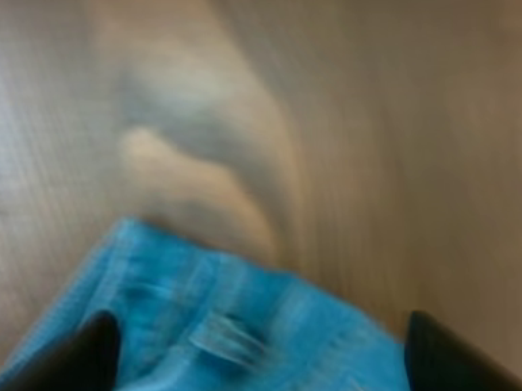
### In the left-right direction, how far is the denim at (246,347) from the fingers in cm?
Left 0.9 cm

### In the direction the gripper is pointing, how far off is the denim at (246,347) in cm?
About 9.7 cm

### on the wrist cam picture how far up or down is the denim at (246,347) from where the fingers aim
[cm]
Down 11.0 cm

